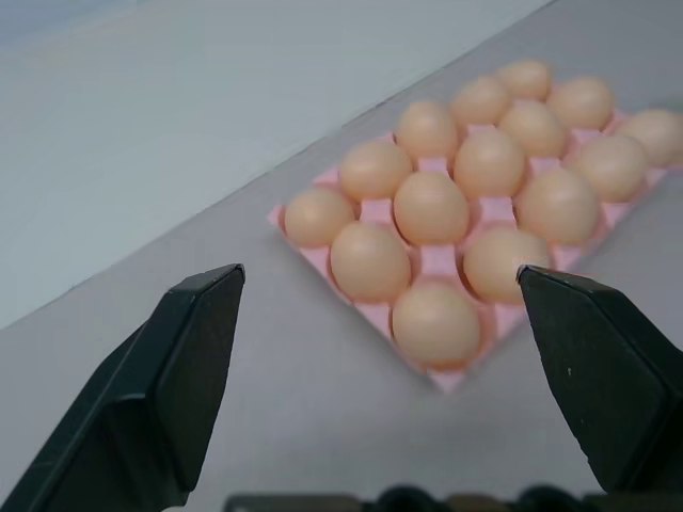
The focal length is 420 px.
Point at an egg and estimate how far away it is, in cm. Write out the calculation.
Position in the image: (368, 256)
Edges: (330, 261), (409, 261)
Span in pixels = 409 - 330 = 79 px
Real span ≈ 3.8 cm
Depth = focal length × real span / span in pixels = 420 × 3.8 / 79 = 20.2 cm
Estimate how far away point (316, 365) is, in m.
0.203
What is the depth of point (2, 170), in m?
0.308
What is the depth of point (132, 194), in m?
0.282
